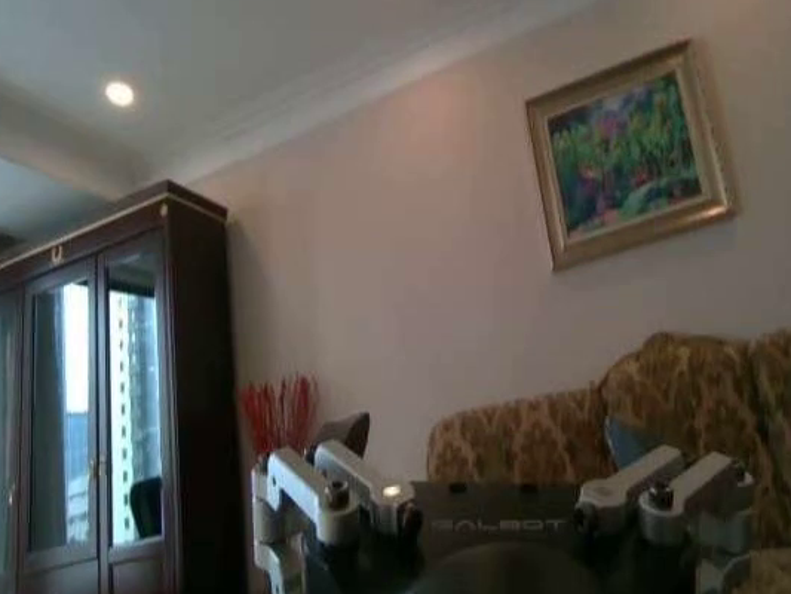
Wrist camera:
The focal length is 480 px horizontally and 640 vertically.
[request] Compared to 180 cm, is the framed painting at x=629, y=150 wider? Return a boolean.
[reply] false
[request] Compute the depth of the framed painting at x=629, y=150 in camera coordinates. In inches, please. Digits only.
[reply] 88.4
